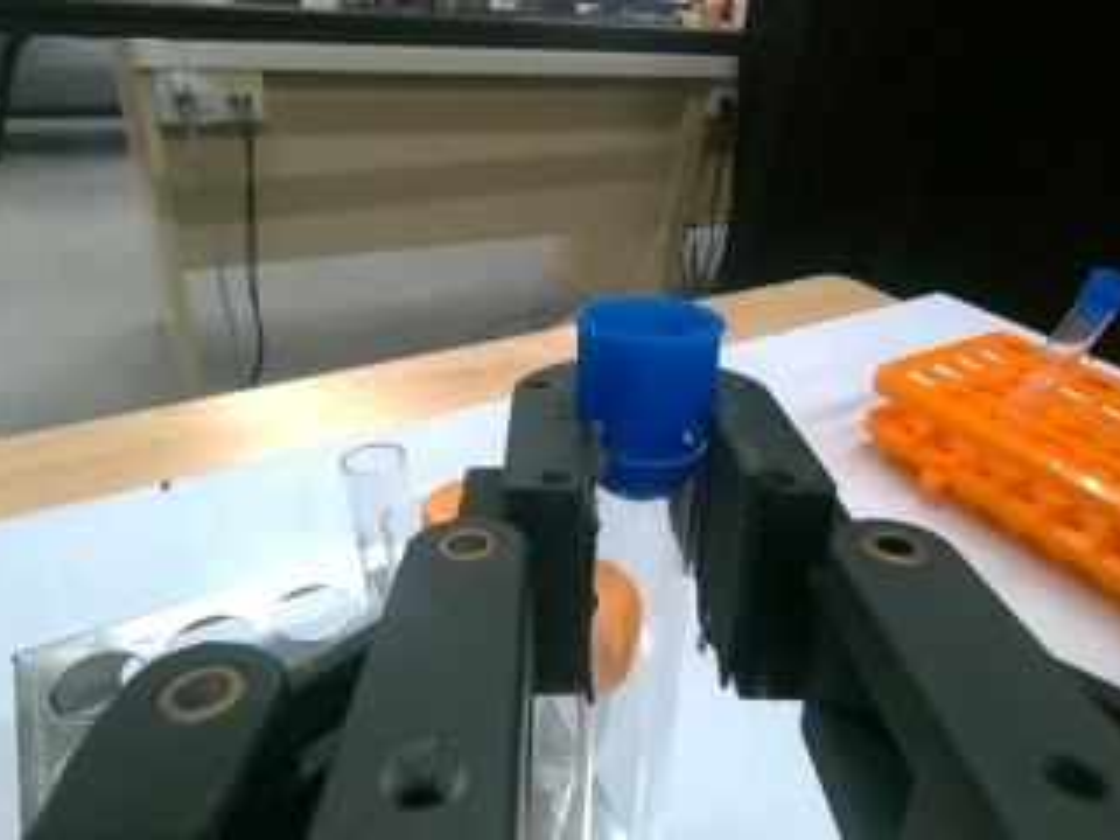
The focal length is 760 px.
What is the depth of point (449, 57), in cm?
142.6
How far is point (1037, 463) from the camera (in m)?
0.33
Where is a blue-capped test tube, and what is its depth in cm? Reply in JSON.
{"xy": [1111, 288], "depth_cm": 30.0}
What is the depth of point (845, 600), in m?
0.07
